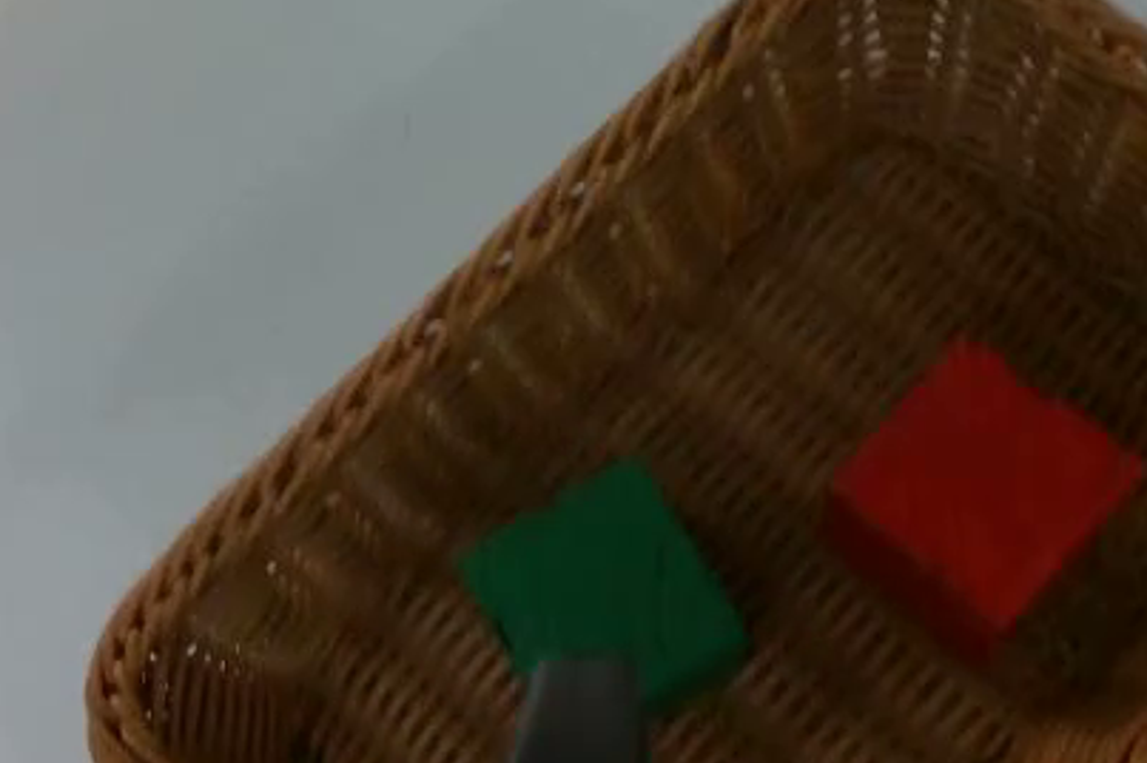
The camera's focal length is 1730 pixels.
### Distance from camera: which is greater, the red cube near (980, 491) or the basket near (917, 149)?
The basket

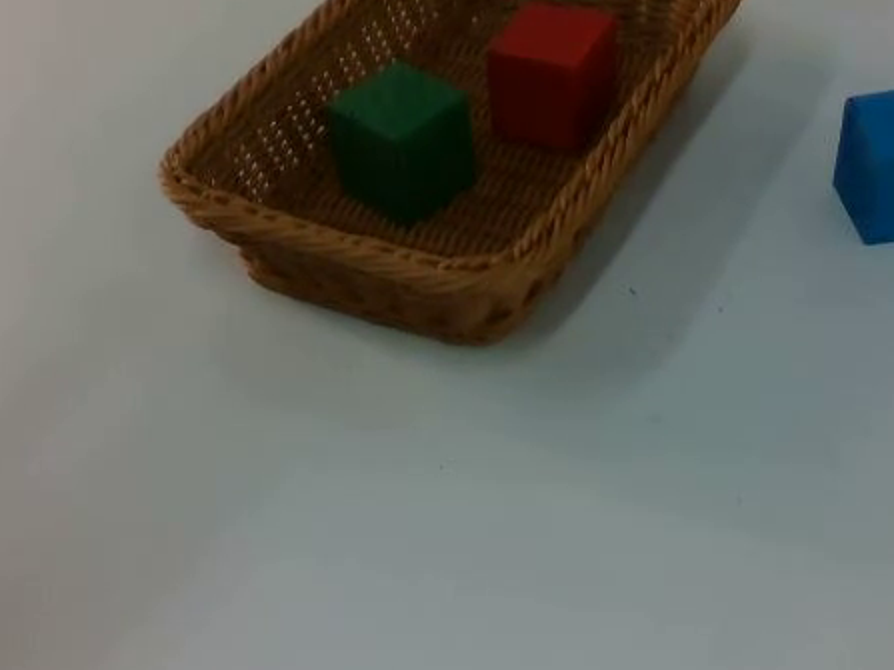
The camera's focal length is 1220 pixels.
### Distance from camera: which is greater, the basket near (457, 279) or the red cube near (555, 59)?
The red cube

